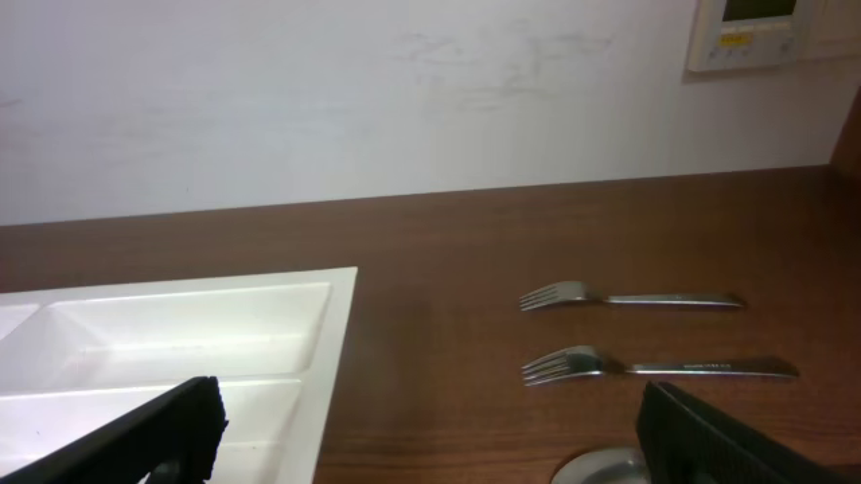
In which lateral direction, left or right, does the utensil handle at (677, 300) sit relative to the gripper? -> right
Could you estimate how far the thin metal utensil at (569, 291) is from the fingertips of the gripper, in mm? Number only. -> 328
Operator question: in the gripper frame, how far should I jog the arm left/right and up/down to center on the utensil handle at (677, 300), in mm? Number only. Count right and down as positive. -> (215, 132)
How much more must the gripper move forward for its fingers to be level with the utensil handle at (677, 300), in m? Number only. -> 0.249
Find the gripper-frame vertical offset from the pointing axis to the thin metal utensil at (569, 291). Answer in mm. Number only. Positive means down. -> 135
